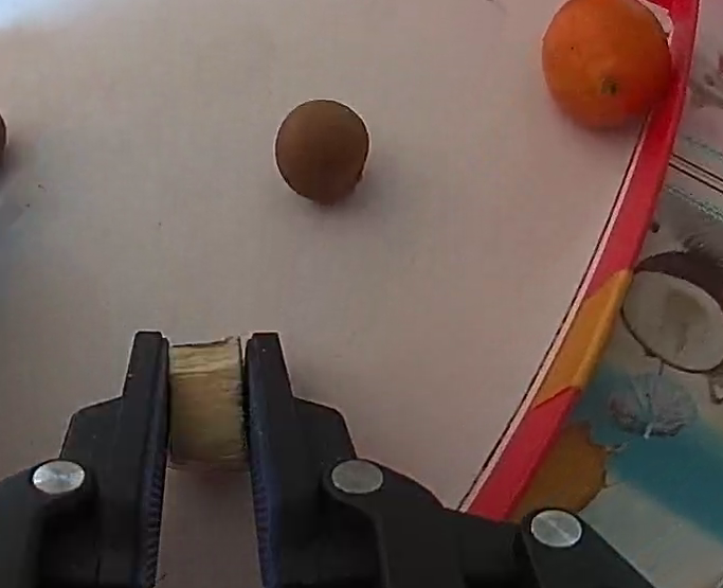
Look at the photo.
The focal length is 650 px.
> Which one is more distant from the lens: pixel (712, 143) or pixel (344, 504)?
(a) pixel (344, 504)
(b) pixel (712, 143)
(b) pixel (712, 143)
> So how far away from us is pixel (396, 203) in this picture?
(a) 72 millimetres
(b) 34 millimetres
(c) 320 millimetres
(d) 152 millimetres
(d) 152 millimetres
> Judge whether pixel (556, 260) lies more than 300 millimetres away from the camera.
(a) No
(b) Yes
(a) No
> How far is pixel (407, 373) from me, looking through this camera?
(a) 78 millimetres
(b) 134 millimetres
(b) 134 millimetres
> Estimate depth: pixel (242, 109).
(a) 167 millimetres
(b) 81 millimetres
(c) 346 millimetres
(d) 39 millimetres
(a) 167 millimetres
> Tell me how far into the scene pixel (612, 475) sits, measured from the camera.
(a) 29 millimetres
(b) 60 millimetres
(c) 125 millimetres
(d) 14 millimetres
(c) 125 millimetres
